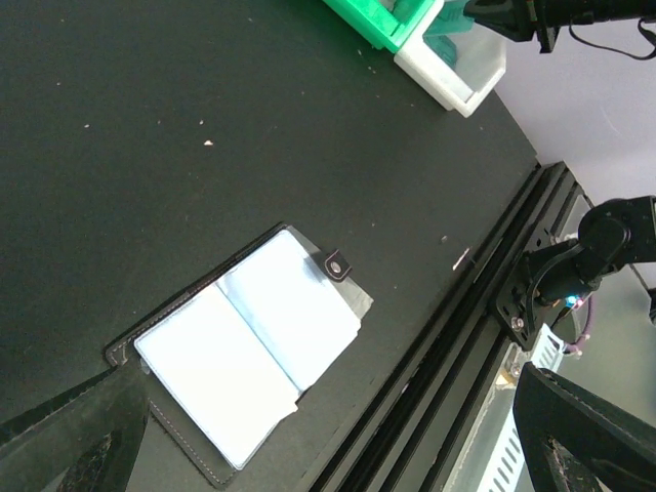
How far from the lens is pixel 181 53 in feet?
1.036

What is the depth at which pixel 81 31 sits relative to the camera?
274mm

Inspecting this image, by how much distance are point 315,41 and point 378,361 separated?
1.064 ft

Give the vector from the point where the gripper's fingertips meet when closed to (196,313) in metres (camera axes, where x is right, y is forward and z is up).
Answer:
(-0.082, 0.151, -0.007)

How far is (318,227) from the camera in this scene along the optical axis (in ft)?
1.094

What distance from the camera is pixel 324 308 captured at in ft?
0.965

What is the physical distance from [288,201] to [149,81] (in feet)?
0.441

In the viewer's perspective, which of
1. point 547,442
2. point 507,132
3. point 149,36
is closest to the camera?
point 547,442

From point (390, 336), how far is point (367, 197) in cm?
13.0

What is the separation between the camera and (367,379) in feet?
1.018

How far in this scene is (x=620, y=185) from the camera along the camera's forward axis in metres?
0.653

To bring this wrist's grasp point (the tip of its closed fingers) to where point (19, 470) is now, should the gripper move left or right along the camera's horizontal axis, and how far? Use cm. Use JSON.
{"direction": "left", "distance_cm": 4.6}

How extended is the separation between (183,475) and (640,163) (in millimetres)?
746

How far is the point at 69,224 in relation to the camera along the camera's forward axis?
230 millimetres

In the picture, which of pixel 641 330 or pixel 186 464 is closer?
pixel 186 464

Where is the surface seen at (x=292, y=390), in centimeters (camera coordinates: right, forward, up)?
(-2.4, 26.4, -9.3)

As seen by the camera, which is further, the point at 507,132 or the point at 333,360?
the point at 507,132

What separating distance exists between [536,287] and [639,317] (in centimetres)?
33.2

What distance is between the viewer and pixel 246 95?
0.338 m

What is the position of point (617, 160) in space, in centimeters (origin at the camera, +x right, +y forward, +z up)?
(46.6, 63.8, 14.2)

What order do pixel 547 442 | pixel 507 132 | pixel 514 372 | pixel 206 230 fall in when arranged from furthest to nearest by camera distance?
1. pixel 507 132
2. pixel 514 372
3. pixel 206 230
4. pixel 547 442

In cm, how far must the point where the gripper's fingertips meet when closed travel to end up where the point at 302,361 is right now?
18.3

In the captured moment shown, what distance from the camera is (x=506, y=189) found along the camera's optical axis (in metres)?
0.538

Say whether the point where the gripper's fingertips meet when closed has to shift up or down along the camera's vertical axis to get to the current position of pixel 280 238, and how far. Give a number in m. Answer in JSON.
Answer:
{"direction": "up", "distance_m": 0.041}

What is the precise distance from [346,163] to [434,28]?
25.6cm

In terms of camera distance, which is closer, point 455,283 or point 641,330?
point 455,283

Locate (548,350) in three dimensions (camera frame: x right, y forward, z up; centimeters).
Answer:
(25.4, 45.8, -11.7)
